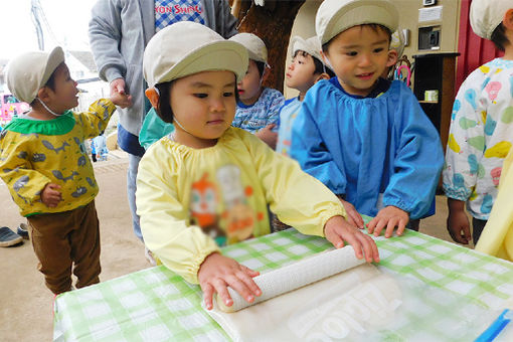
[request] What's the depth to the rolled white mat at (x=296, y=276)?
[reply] Its depth is about 78.5 cm.
